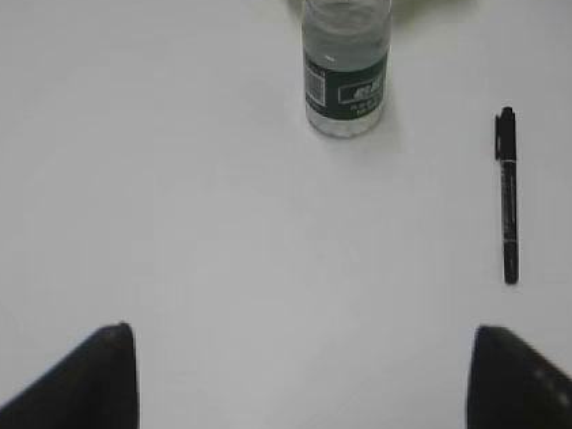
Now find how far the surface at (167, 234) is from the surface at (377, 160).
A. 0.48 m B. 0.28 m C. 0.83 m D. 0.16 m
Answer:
D
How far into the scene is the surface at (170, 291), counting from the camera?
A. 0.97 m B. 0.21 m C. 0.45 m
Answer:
C
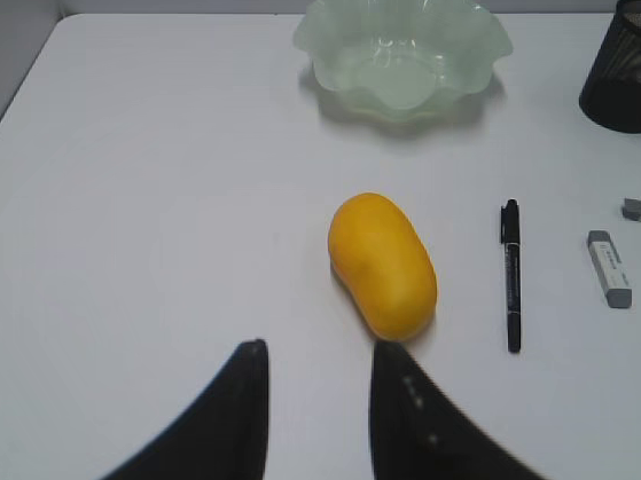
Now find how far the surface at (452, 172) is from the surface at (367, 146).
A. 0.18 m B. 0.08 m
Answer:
B
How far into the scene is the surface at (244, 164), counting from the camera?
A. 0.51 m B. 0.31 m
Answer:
A
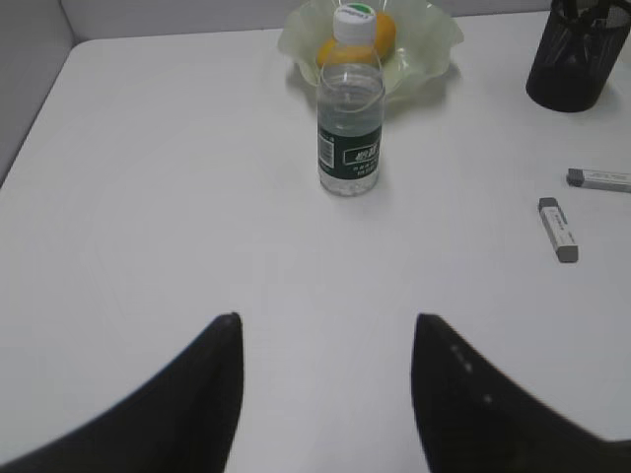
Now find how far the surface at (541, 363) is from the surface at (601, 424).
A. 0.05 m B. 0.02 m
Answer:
A
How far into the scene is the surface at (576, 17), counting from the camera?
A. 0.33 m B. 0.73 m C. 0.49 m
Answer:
C
